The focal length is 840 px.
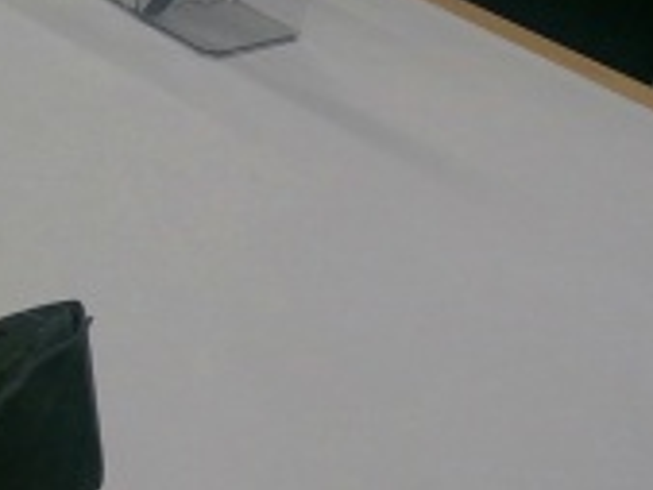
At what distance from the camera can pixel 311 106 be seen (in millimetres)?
330

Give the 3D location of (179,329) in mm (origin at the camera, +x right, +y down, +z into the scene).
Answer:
(-36, 21, 210)

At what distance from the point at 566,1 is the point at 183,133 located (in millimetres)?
1884

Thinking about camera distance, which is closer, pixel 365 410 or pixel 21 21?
pixel 365 410

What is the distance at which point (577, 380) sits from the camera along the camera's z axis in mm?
229

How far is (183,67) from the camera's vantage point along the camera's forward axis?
330mm

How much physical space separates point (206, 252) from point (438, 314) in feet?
0.222

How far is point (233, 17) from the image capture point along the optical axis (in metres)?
0.335

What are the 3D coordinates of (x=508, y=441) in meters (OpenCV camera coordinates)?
(0.045, 0.049, 0.203)

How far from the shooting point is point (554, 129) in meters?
0.368

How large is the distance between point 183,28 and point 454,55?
0.137m

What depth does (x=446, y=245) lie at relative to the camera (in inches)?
10.64

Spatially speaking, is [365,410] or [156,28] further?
[156,28]

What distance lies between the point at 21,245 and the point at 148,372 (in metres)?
0.055

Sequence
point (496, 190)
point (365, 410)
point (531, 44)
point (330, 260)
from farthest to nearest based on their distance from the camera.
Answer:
1. point (531, 44)
2. point (496, 190)
3. point (330, 260)
4. point (365, 410)

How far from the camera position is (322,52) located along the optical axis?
1.232ft

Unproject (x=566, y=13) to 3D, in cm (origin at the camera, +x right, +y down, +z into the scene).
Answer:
(57.5, -55.2, 198.7)

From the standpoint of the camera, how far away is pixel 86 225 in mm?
235

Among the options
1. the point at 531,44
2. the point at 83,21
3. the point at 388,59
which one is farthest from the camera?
the point at 531,44

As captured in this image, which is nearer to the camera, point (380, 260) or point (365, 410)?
point (365, 410)

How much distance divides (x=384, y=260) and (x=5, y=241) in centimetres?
10.6

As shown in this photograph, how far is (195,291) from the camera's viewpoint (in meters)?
0.223

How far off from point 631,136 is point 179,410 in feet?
0.913
